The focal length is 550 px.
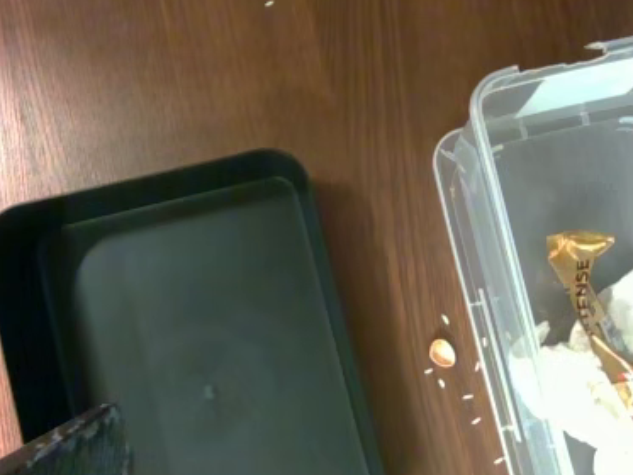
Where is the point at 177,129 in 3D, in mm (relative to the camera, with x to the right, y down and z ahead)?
(-90, -72, 384)

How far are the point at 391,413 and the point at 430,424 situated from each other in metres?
0.027

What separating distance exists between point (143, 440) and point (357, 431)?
133 millimetres

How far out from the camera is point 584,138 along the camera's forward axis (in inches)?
14.71

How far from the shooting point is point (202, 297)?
1.215 ft

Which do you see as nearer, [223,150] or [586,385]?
[586,385]

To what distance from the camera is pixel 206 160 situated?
1.250 ft

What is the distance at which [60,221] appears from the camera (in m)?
0.370

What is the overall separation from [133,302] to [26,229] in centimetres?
7.5

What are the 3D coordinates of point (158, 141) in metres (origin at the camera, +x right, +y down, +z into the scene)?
(-0.102, -0.063, 0.384)

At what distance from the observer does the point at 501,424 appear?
0.356 m

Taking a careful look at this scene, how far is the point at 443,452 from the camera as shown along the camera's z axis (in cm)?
35.7

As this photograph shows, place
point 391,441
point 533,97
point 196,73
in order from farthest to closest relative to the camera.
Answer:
point 196,73 → point 391,441 → point 533,97

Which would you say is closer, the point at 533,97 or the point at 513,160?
the point at 533,97

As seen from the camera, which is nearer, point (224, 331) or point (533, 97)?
point (533, 97)

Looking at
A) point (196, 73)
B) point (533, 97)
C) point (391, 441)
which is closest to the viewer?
point (533, 97)

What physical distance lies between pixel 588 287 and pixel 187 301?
0.263 metres

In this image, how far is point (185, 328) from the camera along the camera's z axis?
0.369m

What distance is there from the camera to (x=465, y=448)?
1.171 ft

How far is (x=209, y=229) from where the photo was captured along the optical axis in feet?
1.227

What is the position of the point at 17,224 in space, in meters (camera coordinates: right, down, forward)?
(-0.173, -0.008, 0.353)

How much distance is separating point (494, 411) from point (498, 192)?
16.6 cm

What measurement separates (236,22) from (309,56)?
5.5cm
